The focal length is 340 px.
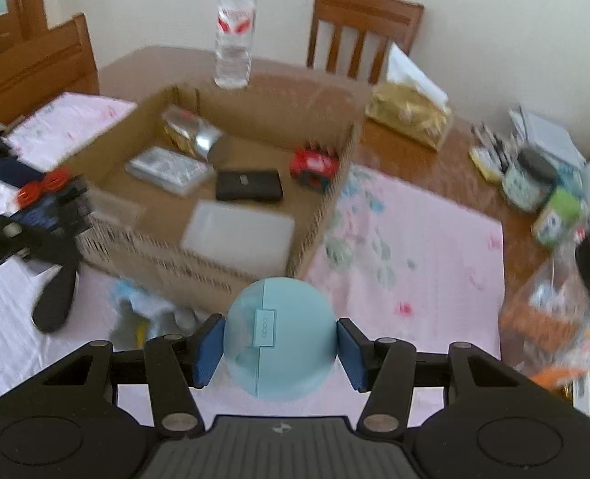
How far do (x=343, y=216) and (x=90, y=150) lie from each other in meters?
0.281

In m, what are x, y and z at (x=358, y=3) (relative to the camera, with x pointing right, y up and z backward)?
(0.229, 0.820, -0.969)

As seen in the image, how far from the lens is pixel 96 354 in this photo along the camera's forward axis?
0.250 feet

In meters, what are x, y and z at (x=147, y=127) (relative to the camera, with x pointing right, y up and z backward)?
(-0.182, 0.141, -0.381)

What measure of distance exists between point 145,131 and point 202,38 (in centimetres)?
119.1

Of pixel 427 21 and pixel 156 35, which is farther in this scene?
pixel 156 35

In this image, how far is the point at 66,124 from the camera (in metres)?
0.435

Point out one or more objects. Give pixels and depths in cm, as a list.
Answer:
- pink printed cloth (421, 260): 34.2 cm
- wooden tabletop (389, 146): 48.4 cm

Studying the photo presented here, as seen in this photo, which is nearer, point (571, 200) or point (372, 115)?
point (571, 200)

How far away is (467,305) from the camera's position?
0.310 m

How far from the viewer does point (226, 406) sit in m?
0.227

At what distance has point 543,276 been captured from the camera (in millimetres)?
270

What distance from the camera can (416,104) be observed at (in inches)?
18.70

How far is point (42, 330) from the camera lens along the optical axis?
0.230 metres

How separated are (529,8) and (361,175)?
3.590ft

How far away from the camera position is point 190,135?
358 millimetres

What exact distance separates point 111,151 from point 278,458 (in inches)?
14.82

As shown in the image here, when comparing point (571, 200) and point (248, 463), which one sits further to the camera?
point (571, 200)
